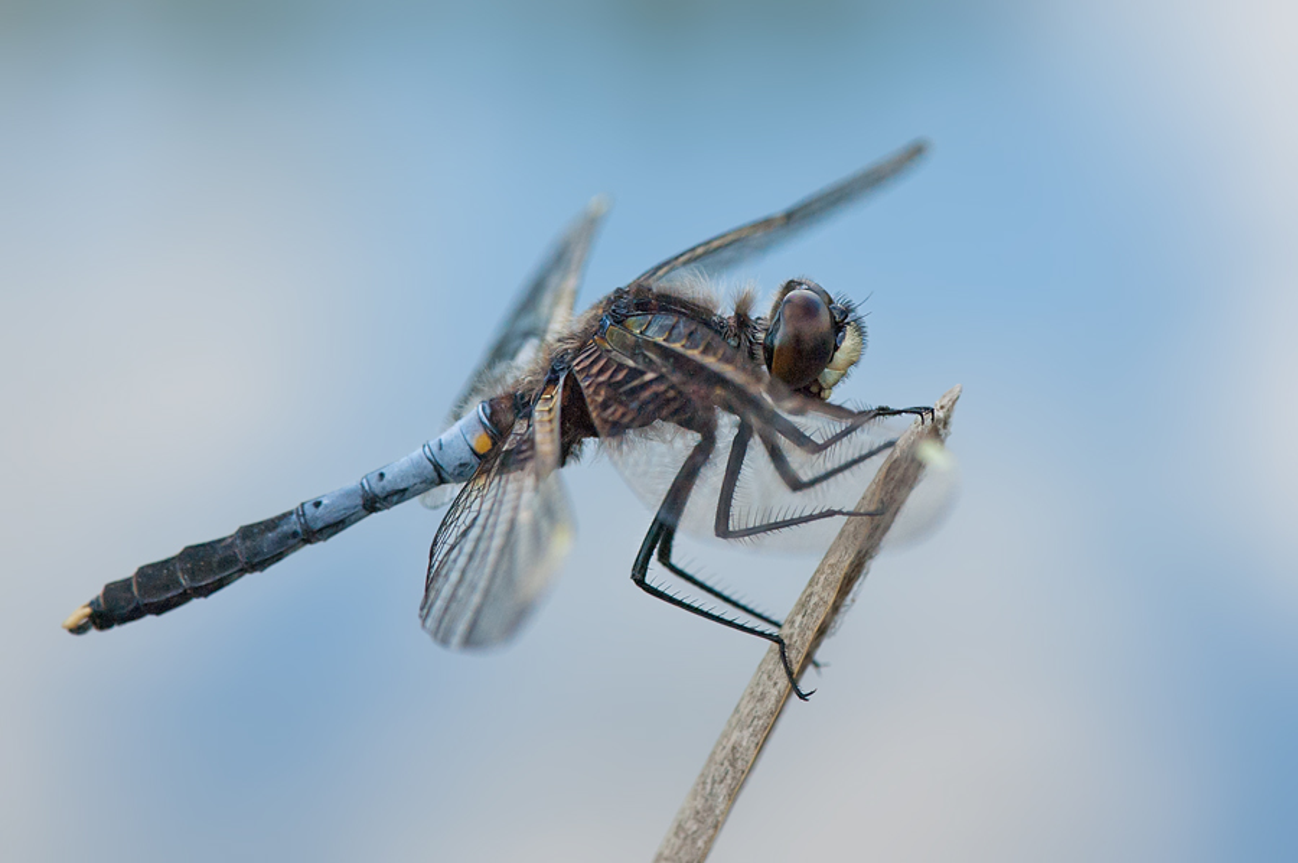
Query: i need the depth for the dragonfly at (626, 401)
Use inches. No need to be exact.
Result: approx. 2 in
